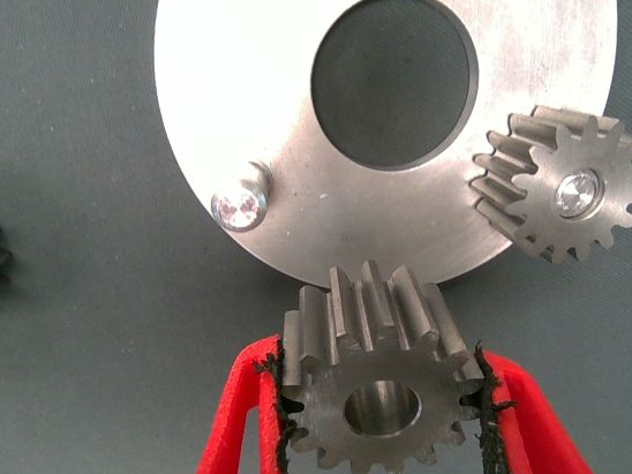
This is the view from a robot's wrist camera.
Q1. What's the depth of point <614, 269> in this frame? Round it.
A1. 18 centimeters.

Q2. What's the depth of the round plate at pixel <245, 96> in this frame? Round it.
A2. 13 centimeters.

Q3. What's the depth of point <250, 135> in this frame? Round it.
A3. 14 centimeters.

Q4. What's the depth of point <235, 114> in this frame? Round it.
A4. 14 centimeters.

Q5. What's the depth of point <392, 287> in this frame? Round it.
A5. 10 centimeters.

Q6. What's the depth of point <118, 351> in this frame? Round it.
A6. 17 centimeters.

